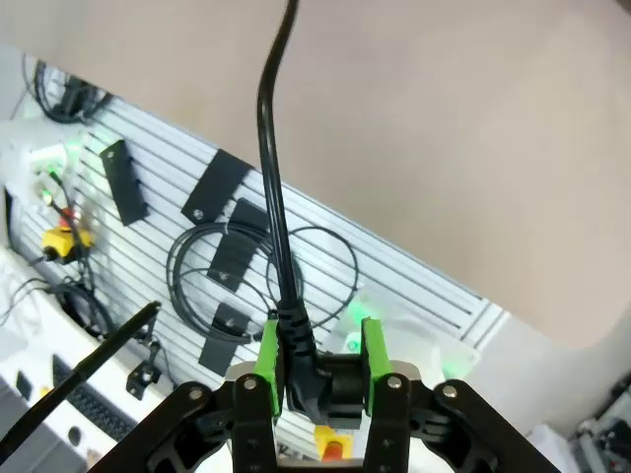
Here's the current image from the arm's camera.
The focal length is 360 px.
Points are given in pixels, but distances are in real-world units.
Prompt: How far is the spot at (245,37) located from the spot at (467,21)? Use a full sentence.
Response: In the real scene, the spot at (245,37) and the spot at (467,21) are separated by 235 millimeters, point to point.

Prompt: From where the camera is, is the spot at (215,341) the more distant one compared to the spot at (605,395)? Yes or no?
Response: no

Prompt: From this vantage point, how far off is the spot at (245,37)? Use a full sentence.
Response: In this image, the depth of the spot at (245,37) is roughly 337 millimeters.

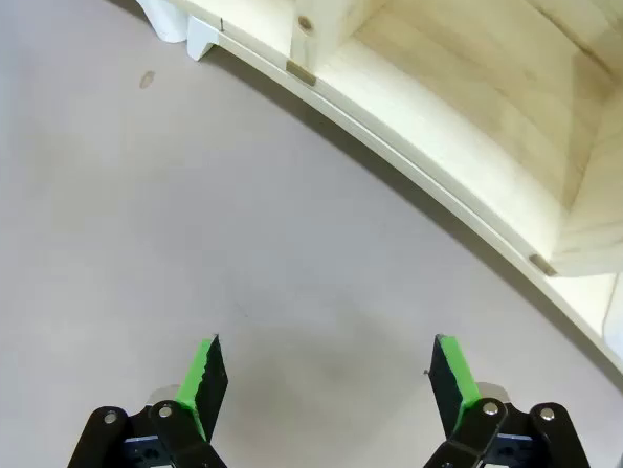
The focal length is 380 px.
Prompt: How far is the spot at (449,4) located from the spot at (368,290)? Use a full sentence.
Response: In the real scene, the spot at (449,4) and the spot at (368,290) are separated by 216 millimeters, point to point.

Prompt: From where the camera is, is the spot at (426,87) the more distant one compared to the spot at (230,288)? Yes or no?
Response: no

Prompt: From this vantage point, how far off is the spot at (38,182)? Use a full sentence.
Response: In this image, the depth of the spot at (38,182) is roughly 243 millimeters.

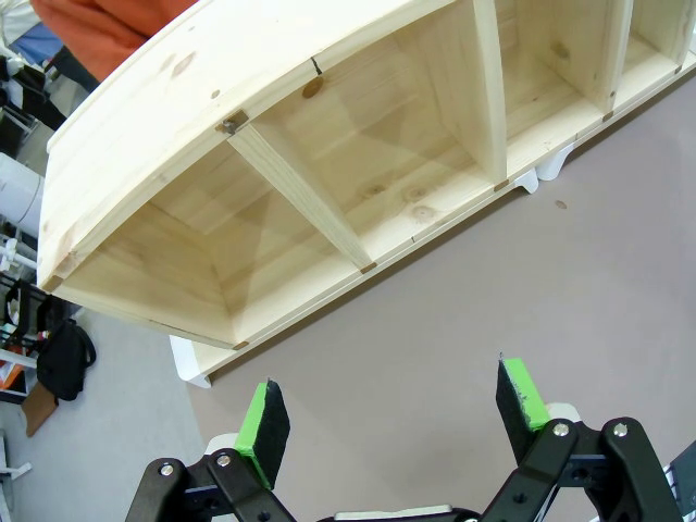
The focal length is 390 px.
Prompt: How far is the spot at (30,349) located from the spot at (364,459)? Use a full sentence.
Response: In the real scene, the spot at (30,349) and the spot at (364,459) are separated by 2712 millimeters, point to point.

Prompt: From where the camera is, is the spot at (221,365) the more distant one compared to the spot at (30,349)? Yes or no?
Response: no

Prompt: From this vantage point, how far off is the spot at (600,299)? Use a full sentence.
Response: In this image, the depth of the spot at (600,299) is roughly 402 millimeters.

